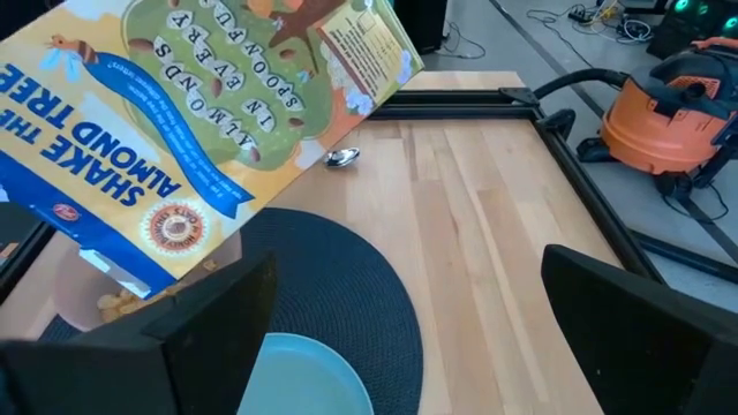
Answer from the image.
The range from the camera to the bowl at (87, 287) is 413 mm.
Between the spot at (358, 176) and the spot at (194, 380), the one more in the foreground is the spot at (194, 380).
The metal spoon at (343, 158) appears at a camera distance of 579 mm.
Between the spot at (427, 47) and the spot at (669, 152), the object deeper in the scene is the spot at (427, 47).
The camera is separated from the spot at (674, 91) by 1617 mm.
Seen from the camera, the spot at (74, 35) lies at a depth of 242 mm.
